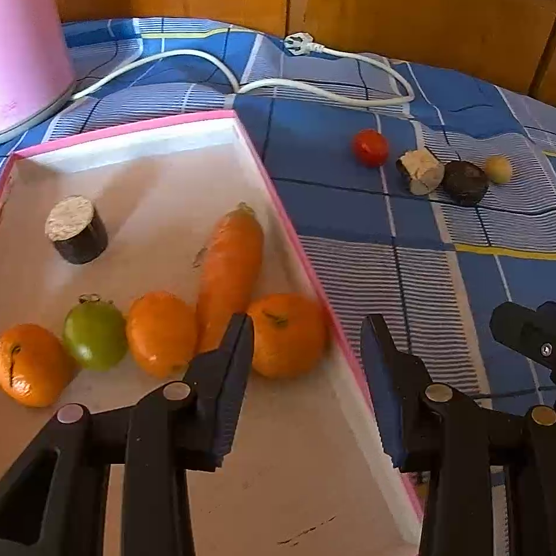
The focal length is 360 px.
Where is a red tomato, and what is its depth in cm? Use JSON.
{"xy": [370, 148], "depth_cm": 27.3}
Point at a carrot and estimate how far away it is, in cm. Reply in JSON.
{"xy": [231, 271], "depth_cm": 16.9}
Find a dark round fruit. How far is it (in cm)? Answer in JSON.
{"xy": [465, 183], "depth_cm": 25.7}
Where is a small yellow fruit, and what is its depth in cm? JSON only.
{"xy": [498, 168], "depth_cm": 28.2}
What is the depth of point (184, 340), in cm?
14.5
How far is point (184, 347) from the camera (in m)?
0.143
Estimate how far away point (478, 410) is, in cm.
6.8
